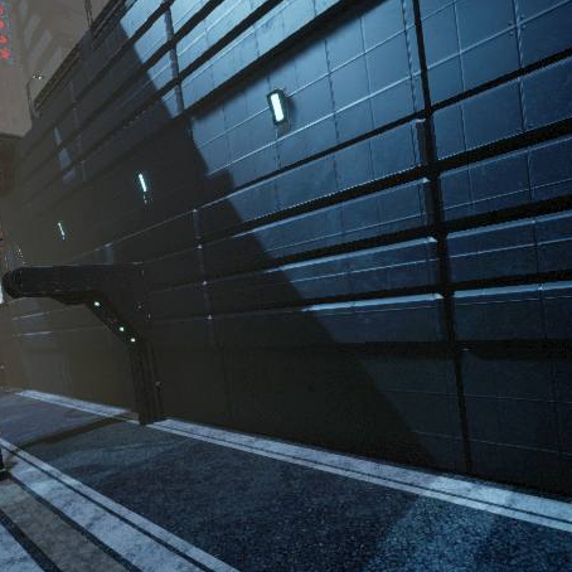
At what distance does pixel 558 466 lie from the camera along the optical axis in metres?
5.78

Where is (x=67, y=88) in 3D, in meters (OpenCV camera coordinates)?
(-7.87, -7.01, 14.72)

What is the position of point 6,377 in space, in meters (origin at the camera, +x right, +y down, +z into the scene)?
(-17.76, 5.87, 24.76)

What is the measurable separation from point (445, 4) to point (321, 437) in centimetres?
799

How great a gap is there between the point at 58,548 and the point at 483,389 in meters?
7.06

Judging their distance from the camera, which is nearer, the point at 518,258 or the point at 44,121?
the point at 518,258

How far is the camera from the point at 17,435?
41.4 feet

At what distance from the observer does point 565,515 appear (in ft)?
17.5

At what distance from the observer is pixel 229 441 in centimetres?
967

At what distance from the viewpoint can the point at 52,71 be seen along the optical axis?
4291cm

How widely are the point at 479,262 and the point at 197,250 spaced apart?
6.86 metres

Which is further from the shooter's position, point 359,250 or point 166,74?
point 166,74

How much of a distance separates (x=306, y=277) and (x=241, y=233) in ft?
7.18

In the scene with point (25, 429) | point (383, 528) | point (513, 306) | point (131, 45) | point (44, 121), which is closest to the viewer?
point (383, 528)

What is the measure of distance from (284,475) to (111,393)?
10.2 meters

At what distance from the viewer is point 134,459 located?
364 inches

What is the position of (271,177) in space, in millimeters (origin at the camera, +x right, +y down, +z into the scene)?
(-346, -2415, 9252)

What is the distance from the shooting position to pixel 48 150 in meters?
16.4

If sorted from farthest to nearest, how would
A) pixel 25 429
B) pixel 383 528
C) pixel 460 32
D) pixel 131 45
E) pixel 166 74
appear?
pixel 25 429 > pixel 131 45 > pixel 166 74 > pixel 460 32 > pixel 383 528

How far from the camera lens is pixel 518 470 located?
6.13 metres

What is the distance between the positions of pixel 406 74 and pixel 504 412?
5.62m

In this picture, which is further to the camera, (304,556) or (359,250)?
(359,250)

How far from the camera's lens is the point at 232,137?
31.7 ft
